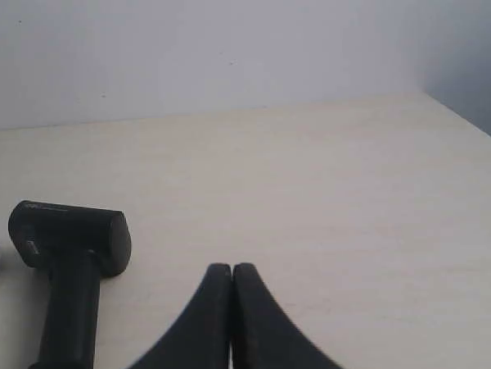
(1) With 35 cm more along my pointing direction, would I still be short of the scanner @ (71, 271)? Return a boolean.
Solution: false
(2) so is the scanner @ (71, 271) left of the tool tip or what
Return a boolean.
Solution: true
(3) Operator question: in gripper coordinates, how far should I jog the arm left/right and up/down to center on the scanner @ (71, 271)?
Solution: left 12.6 cm / down 10.8 cm
